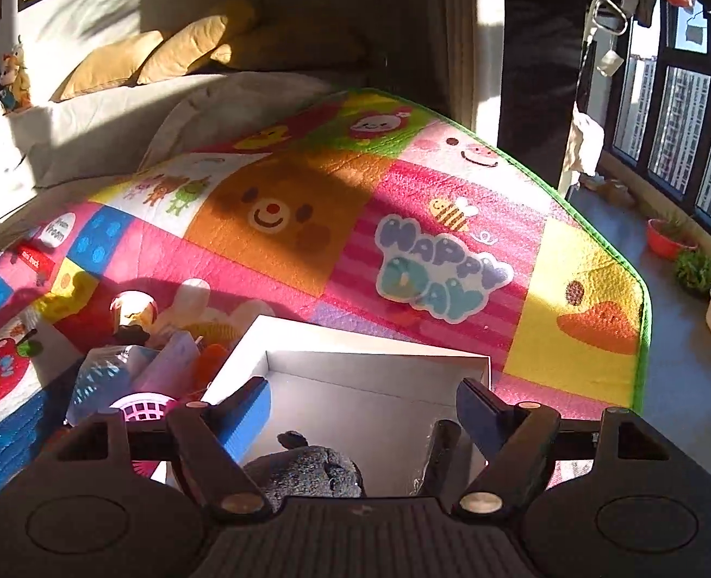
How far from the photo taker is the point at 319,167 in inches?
18.92

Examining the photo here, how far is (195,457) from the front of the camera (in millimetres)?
66

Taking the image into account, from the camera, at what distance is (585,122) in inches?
44.39

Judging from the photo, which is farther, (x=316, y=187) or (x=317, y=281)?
(x=316, y=187)

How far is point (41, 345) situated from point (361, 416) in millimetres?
383

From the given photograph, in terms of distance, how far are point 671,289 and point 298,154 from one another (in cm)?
187.1

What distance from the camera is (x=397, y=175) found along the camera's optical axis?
463 mm

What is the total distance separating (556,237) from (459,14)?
0.53 m

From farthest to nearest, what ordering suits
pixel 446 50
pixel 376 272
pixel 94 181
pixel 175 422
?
1. pixel 94 181
2. pixel 446 50
3. pixel 376 272
4. pixel 175 422

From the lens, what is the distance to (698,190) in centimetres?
178.9

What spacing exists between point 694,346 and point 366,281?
1562 mm

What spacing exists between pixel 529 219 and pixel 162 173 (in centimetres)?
53.3

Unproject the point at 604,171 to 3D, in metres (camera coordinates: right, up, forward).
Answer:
(1.990, 0.946, 2.716)

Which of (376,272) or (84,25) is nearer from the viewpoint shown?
(376,272)

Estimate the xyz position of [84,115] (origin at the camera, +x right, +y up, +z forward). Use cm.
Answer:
(-91.8, 58.5, 105.3)

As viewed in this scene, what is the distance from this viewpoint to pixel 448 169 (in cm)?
46.9

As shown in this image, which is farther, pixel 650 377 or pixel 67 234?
pixel 650 377

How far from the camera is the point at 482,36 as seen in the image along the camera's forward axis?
0.62 meters

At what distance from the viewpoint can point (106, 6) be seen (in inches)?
40.70

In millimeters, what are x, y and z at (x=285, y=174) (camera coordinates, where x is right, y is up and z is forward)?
(-87, 141, 483)

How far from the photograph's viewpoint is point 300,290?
42.2 centimetres

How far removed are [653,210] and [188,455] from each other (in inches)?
115.82

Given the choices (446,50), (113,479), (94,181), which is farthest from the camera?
(94,181)
